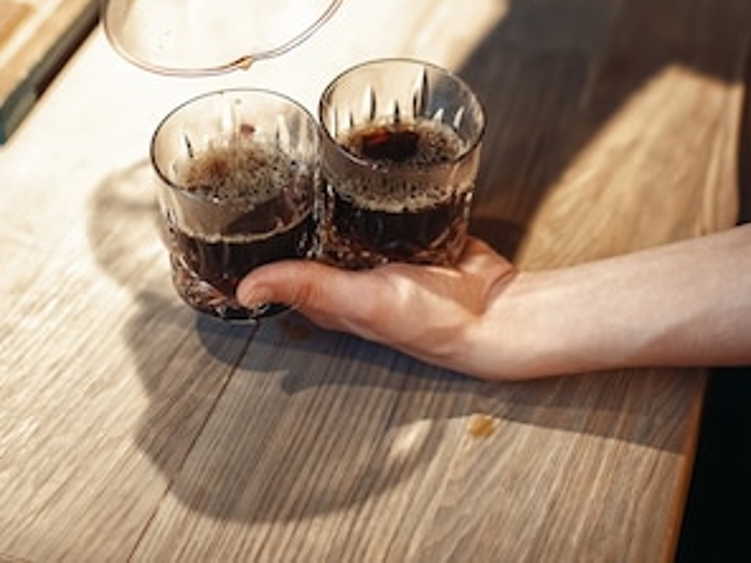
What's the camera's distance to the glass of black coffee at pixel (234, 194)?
924 mm.
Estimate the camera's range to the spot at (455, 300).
911 mm.
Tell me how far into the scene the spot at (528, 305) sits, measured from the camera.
916 mm.
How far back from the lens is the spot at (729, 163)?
1051 mm.
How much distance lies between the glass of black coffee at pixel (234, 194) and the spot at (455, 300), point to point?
106 mm.
